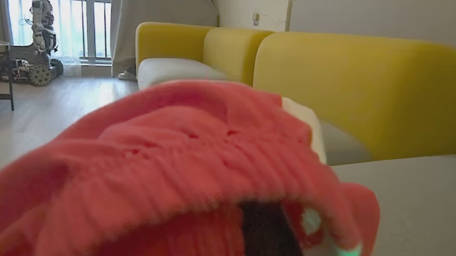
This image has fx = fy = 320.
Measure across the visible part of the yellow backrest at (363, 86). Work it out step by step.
Physical size ≈ 35.6 cm
Edge pixels: (359, 139), (367, 37)
Size in pixels = √((367 - 359)² + (139 - 37)²) = 102 px
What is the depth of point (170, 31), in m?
2.887
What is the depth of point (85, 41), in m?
3.652
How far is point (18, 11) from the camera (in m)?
3.282
